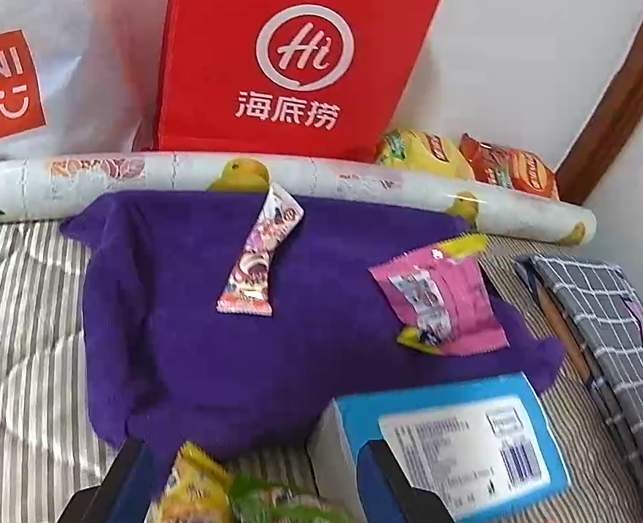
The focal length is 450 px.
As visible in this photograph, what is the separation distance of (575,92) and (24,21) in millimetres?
736

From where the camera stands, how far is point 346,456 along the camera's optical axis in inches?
8.39

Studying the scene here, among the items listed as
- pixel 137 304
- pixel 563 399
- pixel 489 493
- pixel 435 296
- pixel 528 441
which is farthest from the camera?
pixel 563 399

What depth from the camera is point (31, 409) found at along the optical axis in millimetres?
220

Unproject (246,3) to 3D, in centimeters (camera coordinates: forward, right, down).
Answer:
(31.6, -5.1, -21.0)

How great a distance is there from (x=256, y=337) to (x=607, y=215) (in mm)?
700

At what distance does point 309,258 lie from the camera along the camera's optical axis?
1.271 ft

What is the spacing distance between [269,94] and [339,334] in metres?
0.219

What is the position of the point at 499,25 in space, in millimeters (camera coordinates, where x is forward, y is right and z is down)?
(508, 243, -319)

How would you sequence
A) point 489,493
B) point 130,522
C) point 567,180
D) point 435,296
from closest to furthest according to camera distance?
point 130,522 < point 489,493 < point 435,296 < point 567,180

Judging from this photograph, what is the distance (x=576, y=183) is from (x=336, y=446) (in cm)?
72.8

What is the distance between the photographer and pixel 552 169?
74.7 centimetres

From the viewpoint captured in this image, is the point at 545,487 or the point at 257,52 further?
the point at 257,52

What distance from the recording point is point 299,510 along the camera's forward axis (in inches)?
6.99

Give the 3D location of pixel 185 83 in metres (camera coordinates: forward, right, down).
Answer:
(0.356, -0.110, -0.157)

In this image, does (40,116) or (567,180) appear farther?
(567,180)

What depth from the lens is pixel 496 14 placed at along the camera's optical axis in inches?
19.44

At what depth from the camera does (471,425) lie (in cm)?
24.3

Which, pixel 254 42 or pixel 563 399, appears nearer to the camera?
pixel 254 42

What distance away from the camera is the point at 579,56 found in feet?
1.862

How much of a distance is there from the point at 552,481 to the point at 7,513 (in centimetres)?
32.6

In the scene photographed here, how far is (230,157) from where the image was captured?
367mm

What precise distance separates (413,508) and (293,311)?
259 mm
